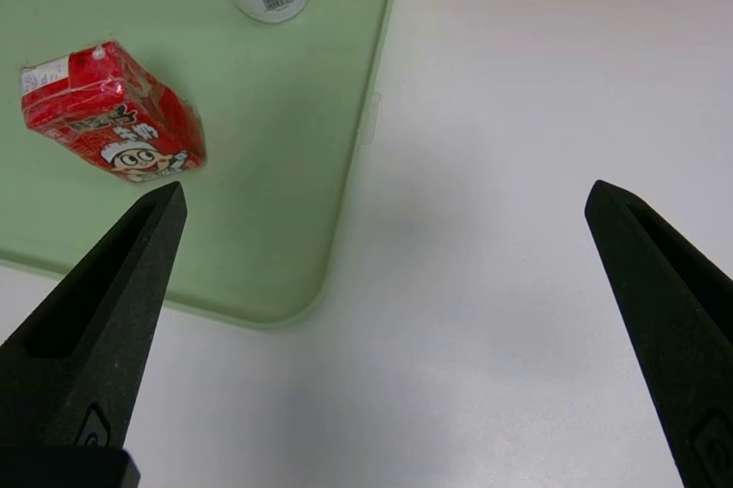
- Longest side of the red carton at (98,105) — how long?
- I make the red carton at (98,105) about 93 millimeters.
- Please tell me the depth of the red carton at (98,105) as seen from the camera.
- The red carton at (98,105) sits about 221 millimeters away.
